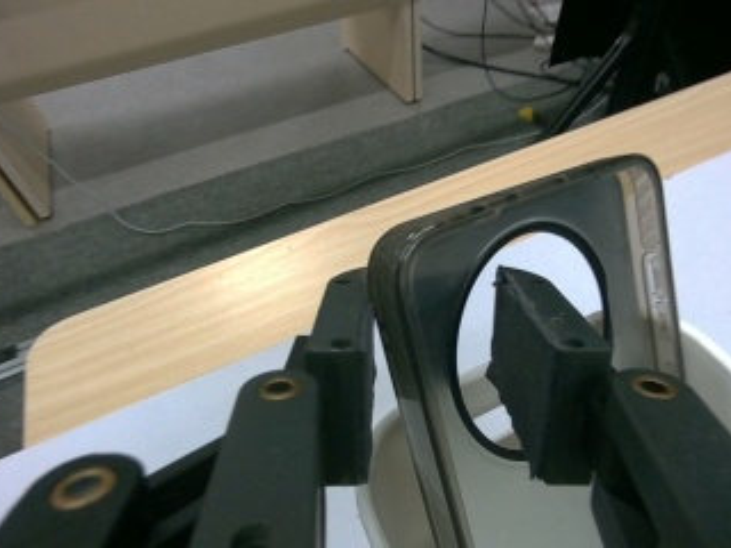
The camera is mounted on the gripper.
**How far does the camera sit from point 206,115?
A) 5.9 feet B) 3.9 feet**
A

**How far away from the viewer does point 595,238 sit?
A) 0.2 feet B) 0.3 feet**
B

**Which one is farther, camera-wise: point 640,67 or point 357,368?
A) point 357,368 B) point 640,67**
B

**From this vantage point, how far off is point 65,142?
A) 5.8 feet B) 3.6 feet**
A

**Looking at this photo, what's the depth of point 492,74?
A) 5.8 feet B) 9.7 feet**
A

